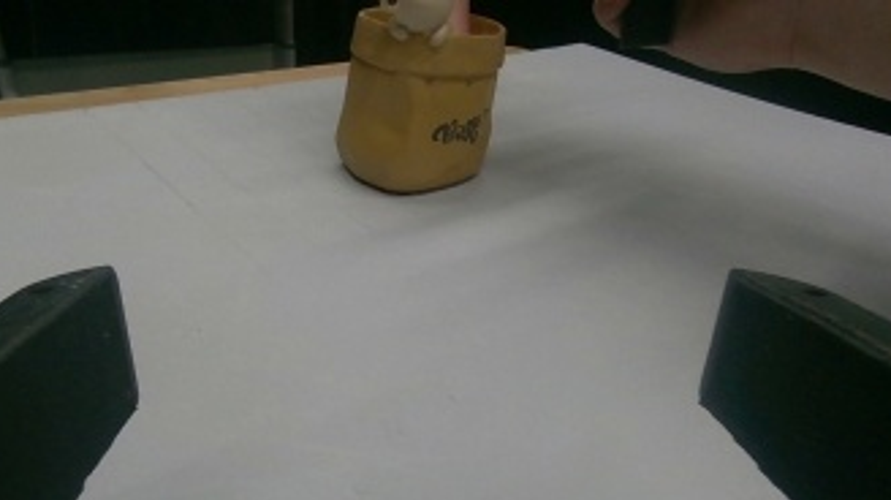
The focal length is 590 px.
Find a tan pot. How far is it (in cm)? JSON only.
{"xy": [414, 129], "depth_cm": 29.0}
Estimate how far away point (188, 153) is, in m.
0.329
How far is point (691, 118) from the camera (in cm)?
47.5
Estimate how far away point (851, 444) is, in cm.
6.5
